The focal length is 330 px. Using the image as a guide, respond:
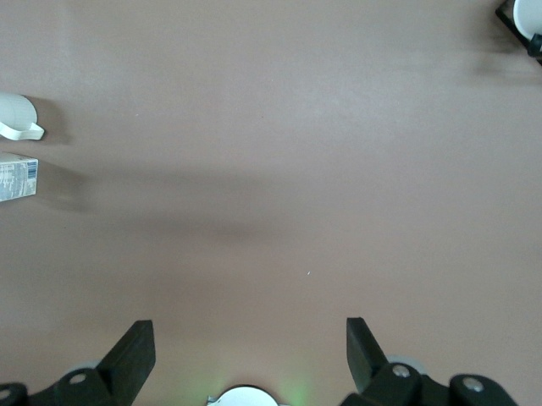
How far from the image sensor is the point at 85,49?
22.60 inches

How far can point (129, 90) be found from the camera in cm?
58.6

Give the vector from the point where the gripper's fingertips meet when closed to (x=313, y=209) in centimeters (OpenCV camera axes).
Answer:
(8.7, -5.0, 45.3)

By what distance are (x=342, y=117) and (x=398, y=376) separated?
1.722 ft

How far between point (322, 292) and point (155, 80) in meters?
0.506

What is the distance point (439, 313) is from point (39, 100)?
2.850 ft

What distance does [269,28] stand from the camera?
55.0cm

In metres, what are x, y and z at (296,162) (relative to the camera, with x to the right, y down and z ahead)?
(0.043, -0.076, 0.599)

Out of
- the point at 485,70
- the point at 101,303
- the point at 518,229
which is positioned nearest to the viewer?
the point at 485,70

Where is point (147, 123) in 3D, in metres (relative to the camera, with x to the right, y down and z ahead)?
(-0.229, -0.147, 0.598)

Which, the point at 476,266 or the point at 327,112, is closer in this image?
the point at 327,112

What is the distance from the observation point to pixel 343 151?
58.9 centimetres

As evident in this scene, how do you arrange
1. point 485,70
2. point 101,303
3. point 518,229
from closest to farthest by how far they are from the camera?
point 485,70, point 518,229, point 101,303

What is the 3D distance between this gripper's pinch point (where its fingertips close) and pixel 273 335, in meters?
0.560

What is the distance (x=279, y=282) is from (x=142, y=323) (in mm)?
525

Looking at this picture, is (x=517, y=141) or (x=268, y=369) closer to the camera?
(x=517, y=141)

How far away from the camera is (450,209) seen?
60.2 centimetres

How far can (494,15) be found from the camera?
0.526 meters

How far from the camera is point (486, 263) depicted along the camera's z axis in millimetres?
621

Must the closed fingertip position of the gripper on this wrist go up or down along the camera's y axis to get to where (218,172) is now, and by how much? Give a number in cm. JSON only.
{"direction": "up", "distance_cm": 12.0}

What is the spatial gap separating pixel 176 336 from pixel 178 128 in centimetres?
43.3

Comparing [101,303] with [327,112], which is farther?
[101,303]

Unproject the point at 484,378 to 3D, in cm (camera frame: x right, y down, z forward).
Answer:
(6.3, 5.2, 9.6)

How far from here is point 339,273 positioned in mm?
642

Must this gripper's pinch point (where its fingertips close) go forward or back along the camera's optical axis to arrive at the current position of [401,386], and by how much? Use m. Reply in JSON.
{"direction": "back", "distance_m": 0.067}

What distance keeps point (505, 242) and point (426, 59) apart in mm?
368

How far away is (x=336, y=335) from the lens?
2.208ft
